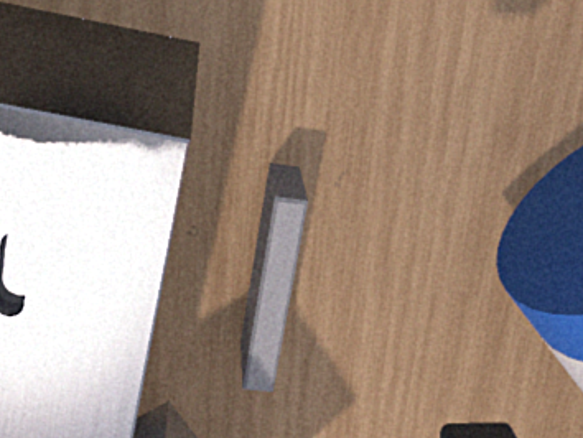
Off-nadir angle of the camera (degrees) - 24 degrees
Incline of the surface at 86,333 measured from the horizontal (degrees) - 0 degrees
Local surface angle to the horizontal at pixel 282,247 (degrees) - 0 degrees
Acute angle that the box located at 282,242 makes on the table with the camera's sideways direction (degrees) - 81 degrees
